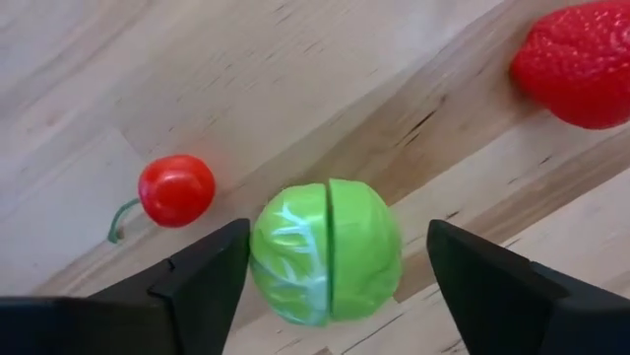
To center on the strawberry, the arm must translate right.
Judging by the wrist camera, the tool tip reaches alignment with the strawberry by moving up.
